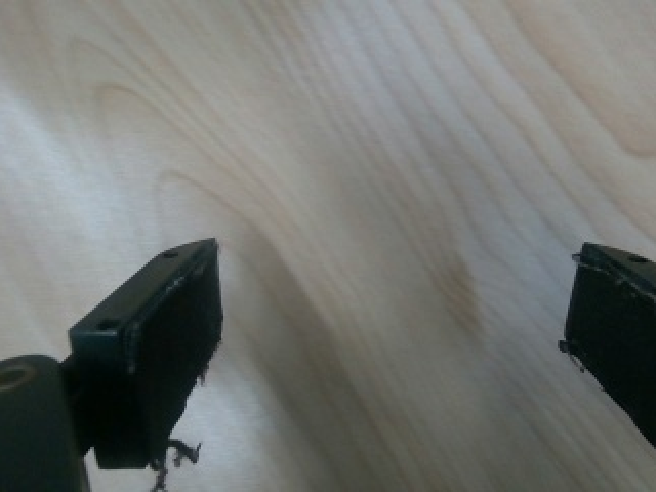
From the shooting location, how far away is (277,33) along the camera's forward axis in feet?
0.419

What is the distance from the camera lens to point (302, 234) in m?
0.123

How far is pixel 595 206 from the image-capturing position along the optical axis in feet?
0.419

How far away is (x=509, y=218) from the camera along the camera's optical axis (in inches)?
4.97

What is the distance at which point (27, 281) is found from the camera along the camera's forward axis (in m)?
0.119

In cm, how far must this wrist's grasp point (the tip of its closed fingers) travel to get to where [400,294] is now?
1.4

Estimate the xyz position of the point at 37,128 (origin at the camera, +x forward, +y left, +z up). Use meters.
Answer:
(0.122, 0.077, 0.032)

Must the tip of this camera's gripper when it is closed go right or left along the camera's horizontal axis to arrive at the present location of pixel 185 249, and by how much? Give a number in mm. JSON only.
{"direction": "left", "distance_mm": 43}

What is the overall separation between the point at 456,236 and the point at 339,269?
0.035 metres

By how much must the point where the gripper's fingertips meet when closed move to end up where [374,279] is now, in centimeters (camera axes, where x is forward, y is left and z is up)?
(1.1, 0.2, -0.3)

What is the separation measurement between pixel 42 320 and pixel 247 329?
0.052 meters

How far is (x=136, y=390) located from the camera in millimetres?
66

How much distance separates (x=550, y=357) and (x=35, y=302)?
0.459 ft

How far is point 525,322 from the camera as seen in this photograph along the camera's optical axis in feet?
0.407

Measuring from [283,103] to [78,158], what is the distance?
0.187ft

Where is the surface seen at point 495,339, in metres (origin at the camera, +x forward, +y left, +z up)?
(0.123, -0.047, -0.026)

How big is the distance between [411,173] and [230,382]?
0.075m

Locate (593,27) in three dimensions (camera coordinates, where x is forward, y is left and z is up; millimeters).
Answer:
(132, -82, 67)

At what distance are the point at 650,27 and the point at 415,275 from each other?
109mm

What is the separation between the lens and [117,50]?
0.125 metres

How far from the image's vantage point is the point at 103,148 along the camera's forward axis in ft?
0.403

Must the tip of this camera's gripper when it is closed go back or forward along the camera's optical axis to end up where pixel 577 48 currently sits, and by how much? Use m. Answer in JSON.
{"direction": "forward", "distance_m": 0.020}
